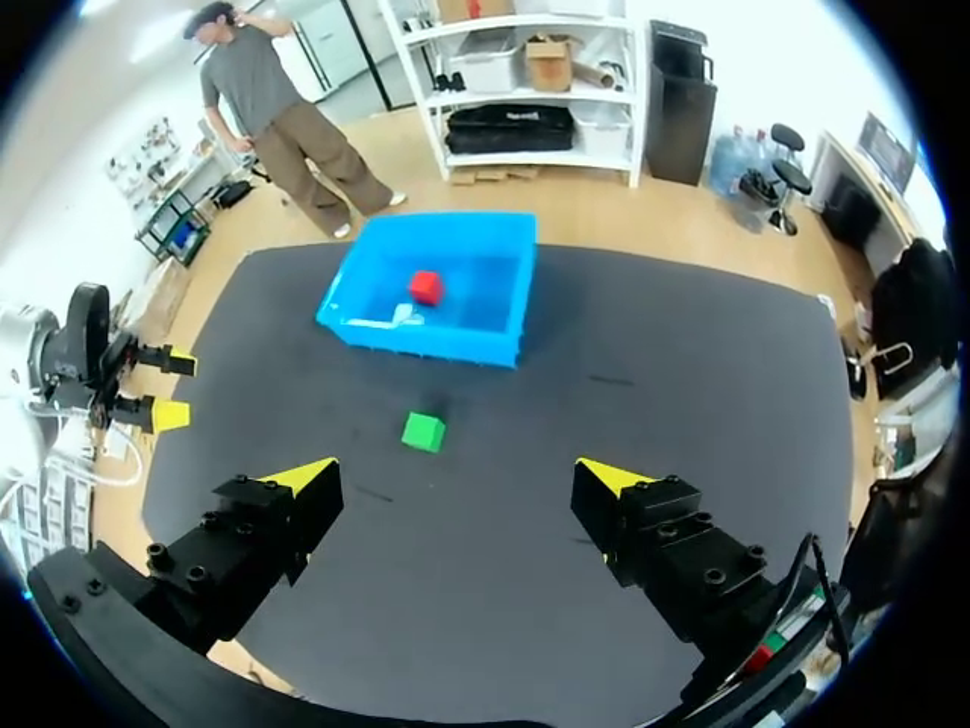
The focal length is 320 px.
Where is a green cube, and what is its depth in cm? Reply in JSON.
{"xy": [422, 431], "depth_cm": 29.6}
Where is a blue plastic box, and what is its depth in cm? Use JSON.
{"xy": [479, 251], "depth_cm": 39.8}
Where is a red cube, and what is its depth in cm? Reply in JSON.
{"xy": [426, 288], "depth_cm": 36.9}
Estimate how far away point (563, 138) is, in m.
1.36
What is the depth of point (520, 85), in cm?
112.2
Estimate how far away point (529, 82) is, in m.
1.12
